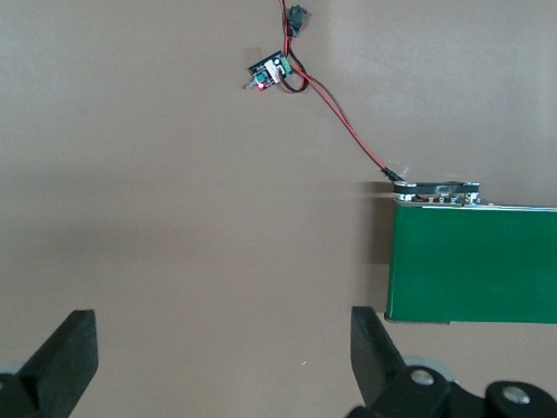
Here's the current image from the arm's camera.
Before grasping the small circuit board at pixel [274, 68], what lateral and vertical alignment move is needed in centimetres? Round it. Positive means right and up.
(4, 14)

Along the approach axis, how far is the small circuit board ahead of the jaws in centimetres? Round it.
42

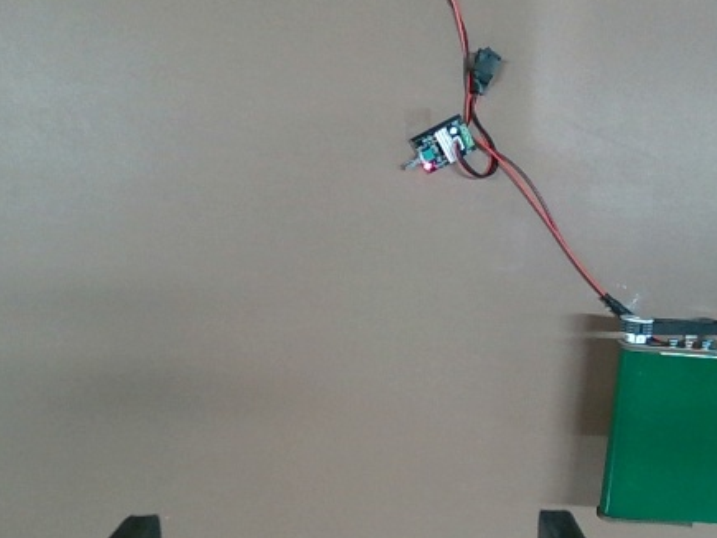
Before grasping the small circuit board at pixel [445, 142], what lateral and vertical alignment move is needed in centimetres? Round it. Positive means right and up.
(5, 15)

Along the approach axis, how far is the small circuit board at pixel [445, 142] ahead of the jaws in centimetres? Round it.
41

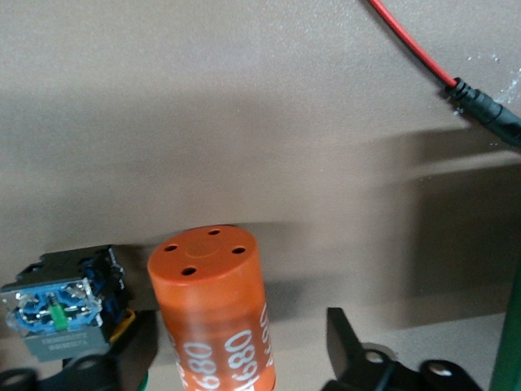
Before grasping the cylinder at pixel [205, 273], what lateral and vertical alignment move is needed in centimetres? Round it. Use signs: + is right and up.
(-1, 4)

